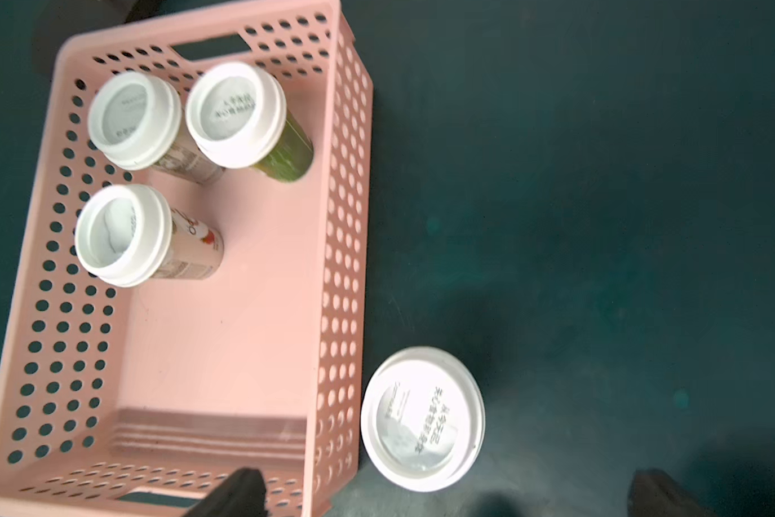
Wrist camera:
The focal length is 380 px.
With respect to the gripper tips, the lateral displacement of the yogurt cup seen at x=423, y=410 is 1.1 cm to the left.
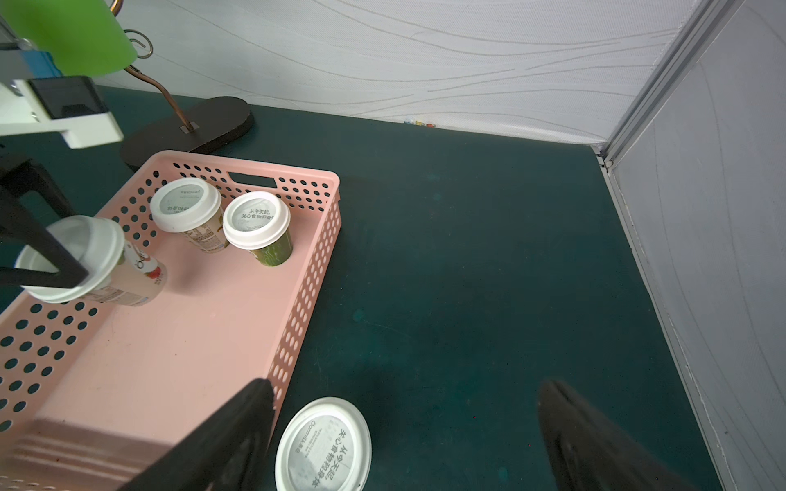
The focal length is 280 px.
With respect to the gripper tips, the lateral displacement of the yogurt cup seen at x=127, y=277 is 26.1 cm to the left.
